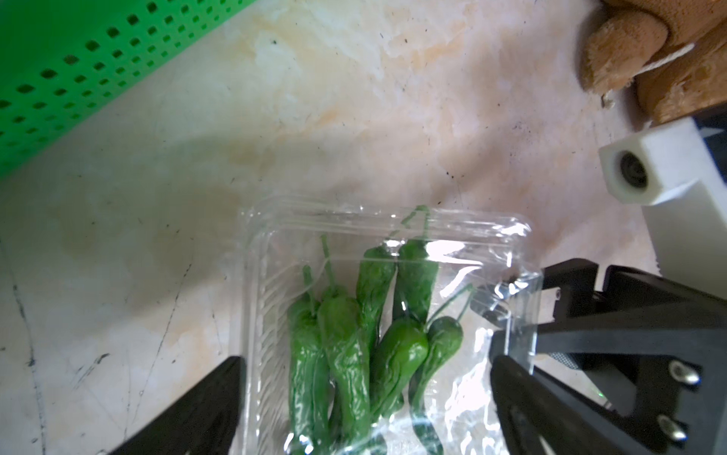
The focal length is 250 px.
Depth-wise, point (534, 152) exceeds point (294, 83) by 75 mm.
Depth-wise, point (409, 185) exceeds point (119, 24) by 106 mm.
Depth-wise, point (390, 209) exceeds point (242, 278) by 32 mm.
The distance from the camera to point (478, 203) is 211 mm.
The Euclidean distance from point (294, 83) to point (478, 203) measures 160 mm.
Point (409, 185) and point (390, 209) sit about 23 mm from each other.
